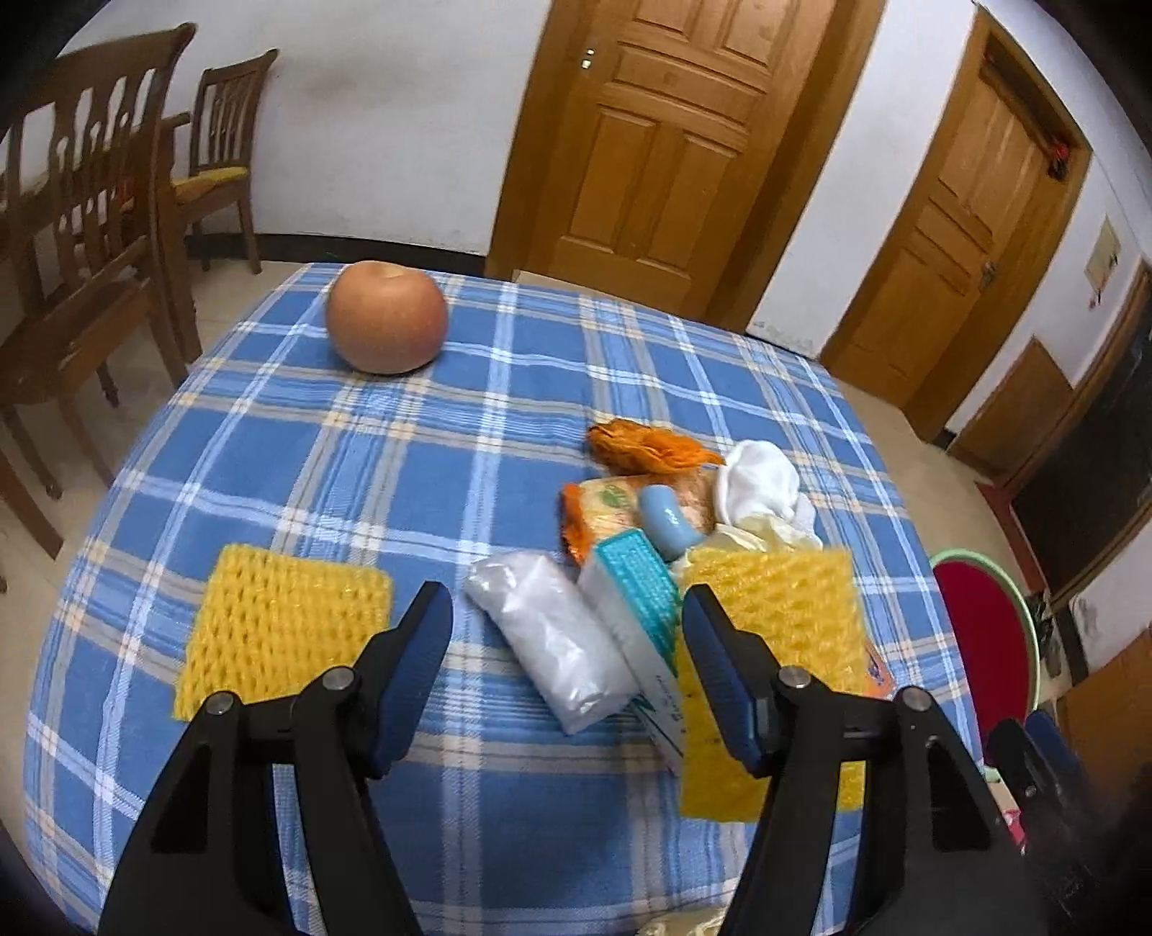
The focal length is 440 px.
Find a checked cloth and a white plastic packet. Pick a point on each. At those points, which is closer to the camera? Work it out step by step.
Checked cloth: at (518, 826), depth ≈ 11.8 cm
White plastic packet: at (561, 645), depth ≈ 14.0 cm
Compare the depths: 11.8 < 14.0
Answer: checked cloth
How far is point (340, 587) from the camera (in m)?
0.144
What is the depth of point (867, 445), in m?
0.341
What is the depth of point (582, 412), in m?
0.268
